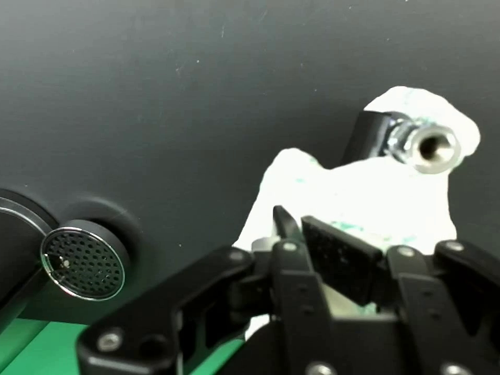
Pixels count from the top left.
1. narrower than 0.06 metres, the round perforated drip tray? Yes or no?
no
